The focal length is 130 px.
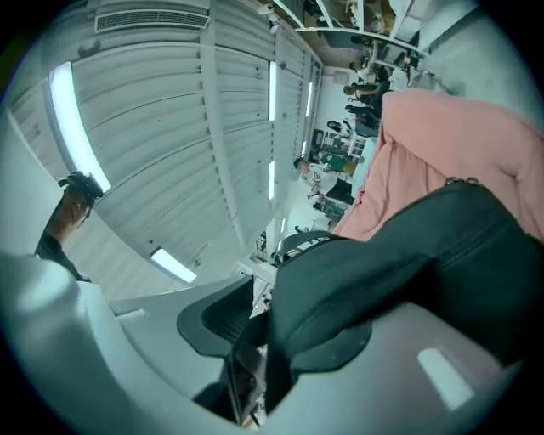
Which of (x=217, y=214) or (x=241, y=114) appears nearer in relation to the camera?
(x=241, y=114)

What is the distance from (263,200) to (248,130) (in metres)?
2.446

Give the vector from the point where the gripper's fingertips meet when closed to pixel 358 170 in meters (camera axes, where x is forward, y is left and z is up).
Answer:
(1.357, -1.125, 0.631)

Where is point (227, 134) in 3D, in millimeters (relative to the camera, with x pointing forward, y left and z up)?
(2135, 872, 1512)

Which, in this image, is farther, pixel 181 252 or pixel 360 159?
pixel 181 252

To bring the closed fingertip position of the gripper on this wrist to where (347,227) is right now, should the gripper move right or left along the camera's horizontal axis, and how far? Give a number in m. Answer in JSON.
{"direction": "right", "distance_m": 0.266}

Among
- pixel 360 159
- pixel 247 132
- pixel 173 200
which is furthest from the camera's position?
pixel 247 132

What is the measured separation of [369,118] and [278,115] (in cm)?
304.1

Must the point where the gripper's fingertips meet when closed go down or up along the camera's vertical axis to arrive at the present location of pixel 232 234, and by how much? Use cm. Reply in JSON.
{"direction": "down", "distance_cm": 53.1}

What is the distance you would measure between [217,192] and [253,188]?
1340 mm

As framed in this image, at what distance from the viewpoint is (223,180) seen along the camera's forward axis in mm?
2420

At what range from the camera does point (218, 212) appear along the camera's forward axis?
2.822m

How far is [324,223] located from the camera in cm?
494.3

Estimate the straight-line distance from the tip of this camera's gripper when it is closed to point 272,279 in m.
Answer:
3.886

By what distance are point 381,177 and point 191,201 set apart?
249.2 centimetres

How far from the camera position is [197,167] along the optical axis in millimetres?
1909

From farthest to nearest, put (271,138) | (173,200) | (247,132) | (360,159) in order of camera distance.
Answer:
(271,138) > (247,132) > (173,200) > (360,159)

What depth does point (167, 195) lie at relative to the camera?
1.613 m

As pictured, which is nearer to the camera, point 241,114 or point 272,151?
point 241,114

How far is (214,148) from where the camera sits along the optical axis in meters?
1.965

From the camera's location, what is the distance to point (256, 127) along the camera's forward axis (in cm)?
270.8

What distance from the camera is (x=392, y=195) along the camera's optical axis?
0.258 meters

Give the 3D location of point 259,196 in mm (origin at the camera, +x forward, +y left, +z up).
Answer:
(4181, 449, 577)

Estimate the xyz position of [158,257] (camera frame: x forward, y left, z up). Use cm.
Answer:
(138.2, 159.5, -59.7)

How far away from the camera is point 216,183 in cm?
242.7

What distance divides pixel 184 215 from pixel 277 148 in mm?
3286

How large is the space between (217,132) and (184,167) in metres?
0.754
